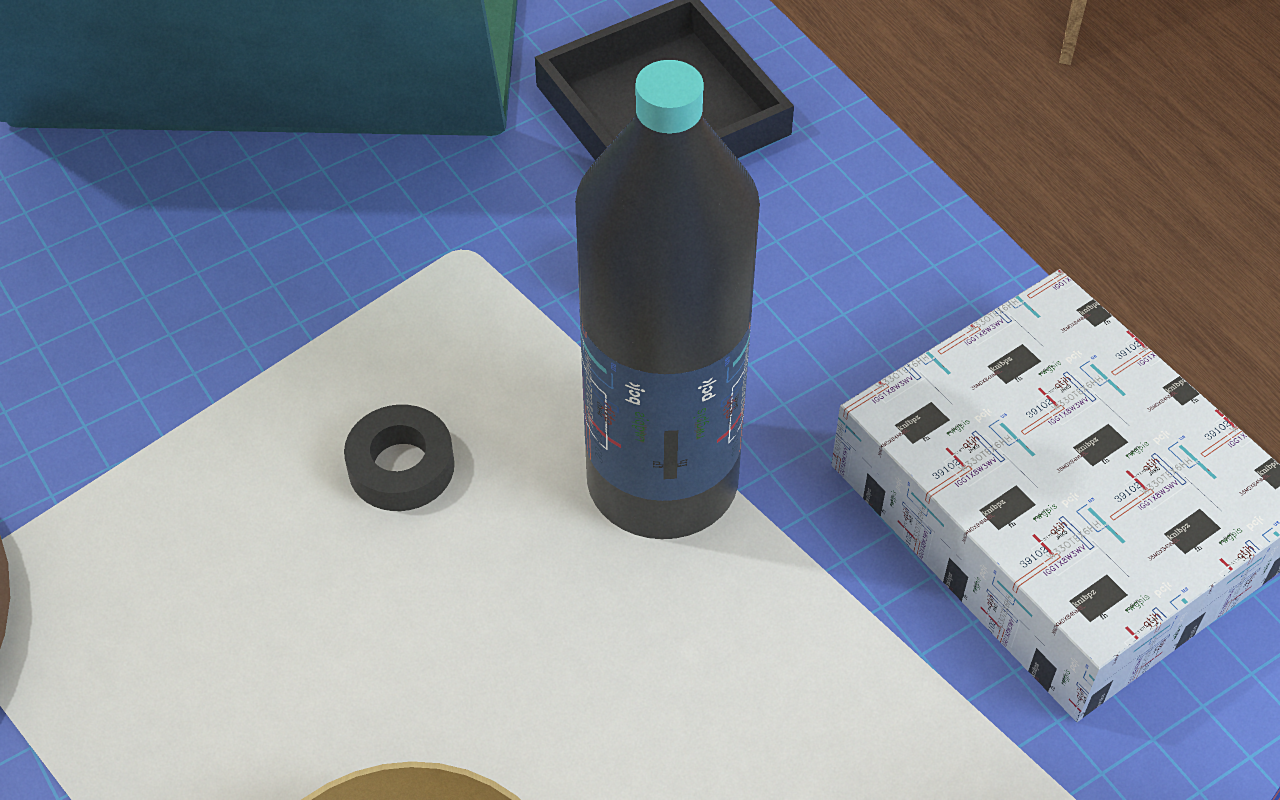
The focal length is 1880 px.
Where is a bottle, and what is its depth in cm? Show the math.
Position in the image: (665, 312)
Opposite edges: (579, 299), (752, 299)
Apparent size = 752 − 579 = 173 px
Real size ≈ 8.5 cm
Distance = focal length × real size ÷ apparent size = 1880 × 8.5 ÷ 173 = 92.4 cm
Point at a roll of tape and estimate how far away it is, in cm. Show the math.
Position in the image: (405, 482)
Opposite edges: (346, 465), (452, 450)
Apparent size = √((452 − 346)² + (465 − 450)²) = 107 px
Real size ≈ 6.0 cm
Distance = focal length × real size ÷ apparent size = 1880 × 6.0 ÷ 107 = 105.4 cm
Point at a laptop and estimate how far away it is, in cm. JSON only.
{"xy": [258, 65], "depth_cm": 115.3}
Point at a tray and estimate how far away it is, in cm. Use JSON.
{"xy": [664, 31], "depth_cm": 129.1}
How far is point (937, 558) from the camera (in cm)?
103.5
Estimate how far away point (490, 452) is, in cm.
109.4
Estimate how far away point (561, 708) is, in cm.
99.8
